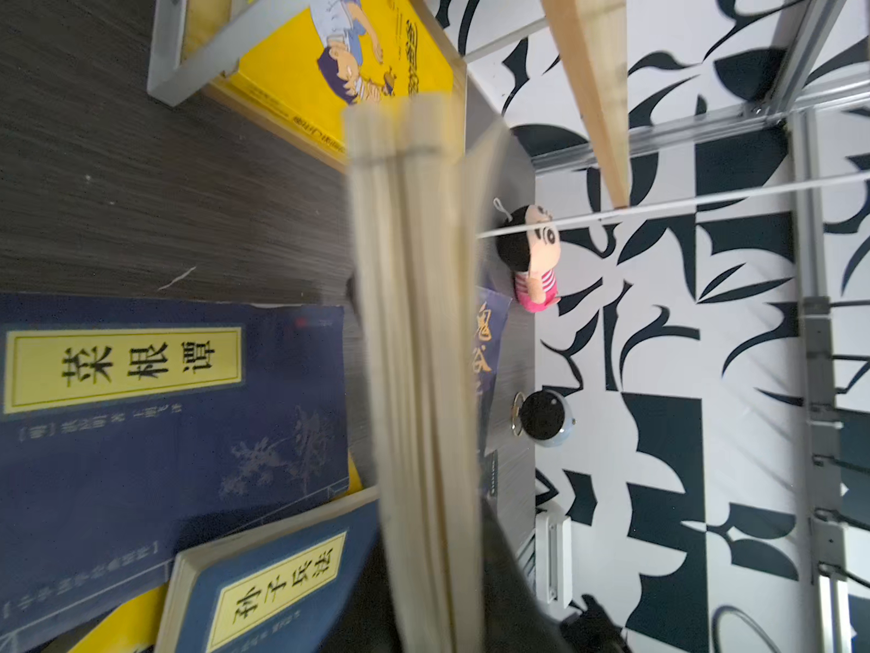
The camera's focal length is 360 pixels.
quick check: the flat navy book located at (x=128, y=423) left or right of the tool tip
left
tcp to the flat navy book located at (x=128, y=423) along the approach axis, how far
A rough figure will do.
3 inches
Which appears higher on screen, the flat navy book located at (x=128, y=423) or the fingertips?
the flat navy book located at (x=128, y=423)
